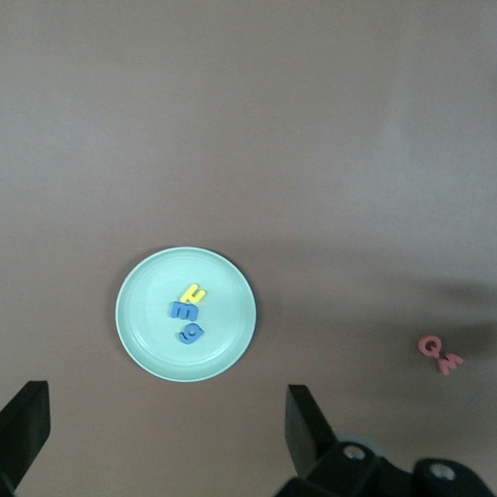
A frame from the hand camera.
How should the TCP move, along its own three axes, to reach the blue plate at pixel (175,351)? left 1.8 cm, down 12.3 cm and forward 42.6 cm
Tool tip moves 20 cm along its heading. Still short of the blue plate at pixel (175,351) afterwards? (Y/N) Y
